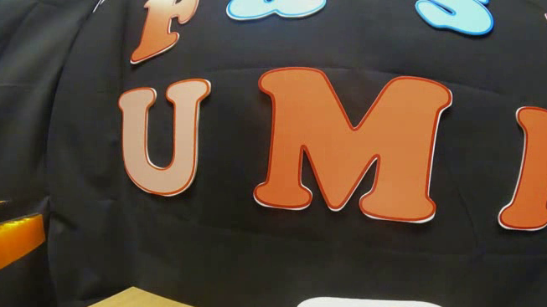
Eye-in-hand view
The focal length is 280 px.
- the point at (492,212) camera range: 38.3 cm.
- lens-to-point at (445,291) distance: 41.9 cm.
- camera range to the point at (187,141): 55.3 cm.
